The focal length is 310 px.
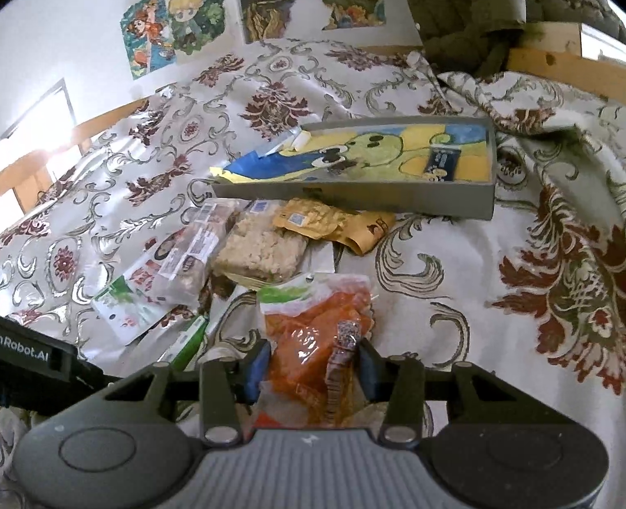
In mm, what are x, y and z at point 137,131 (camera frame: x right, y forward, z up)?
(-473, 679, 340)

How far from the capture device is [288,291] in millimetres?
176

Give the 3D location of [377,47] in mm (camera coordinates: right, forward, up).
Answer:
(237, 912, 766)

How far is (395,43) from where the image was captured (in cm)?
91.2

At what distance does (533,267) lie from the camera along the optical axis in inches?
7.61

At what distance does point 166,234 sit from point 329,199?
0.20 m

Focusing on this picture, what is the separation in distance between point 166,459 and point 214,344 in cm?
17.7

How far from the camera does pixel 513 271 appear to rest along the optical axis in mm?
196

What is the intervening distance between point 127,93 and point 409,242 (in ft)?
4.82

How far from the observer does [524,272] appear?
7.56 inches

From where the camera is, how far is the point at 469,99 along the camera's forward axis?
463 millimetres

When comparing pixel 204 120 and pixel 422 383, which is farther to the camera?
pixel 204 120

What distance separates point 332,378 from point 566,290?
0.18 m

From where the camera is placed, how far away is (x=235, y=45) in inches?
37.94

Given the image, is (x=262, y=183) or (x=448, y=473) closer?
(x=448, y=473)

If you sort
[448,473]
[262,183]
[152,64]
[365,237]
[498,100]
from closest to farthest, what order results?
[448,473], [365,237], [262,183], [498,100], [152,64]

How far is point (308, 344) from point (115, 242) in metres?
0.35

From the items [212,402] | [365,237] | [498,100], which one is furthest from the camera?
[498,100]

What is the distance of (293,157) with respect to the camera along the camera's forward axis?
19.86 inches

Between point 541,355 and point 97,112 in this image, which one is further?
point 97,112

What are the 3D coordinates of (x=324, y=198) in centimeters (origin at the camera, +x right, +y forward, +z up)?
(1.2, 31.5, 5.9)

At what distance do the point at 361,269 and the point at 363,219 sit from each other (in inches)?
2.16

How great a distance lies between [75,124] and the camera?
3.842 feet
